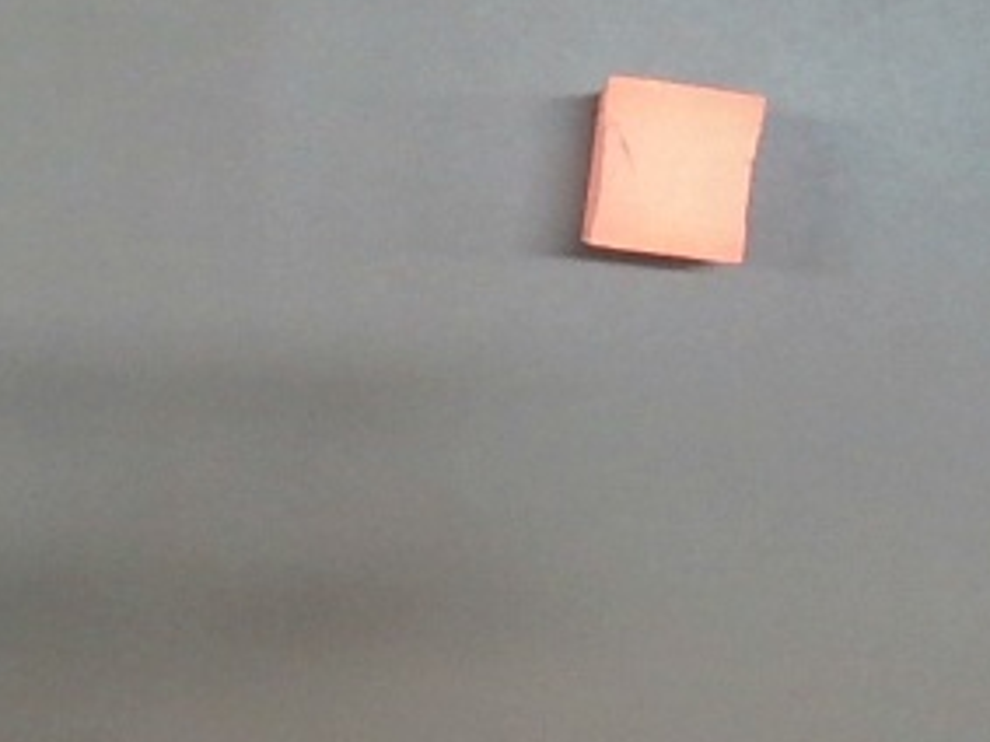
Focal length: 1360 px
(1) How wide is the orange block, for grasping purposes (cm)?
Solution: To grasp the orange block, the gripper must open about 6.2 cm.
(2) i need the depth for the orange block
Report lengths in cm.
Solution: The photo places the orange block at a depth of 51.6 cm.
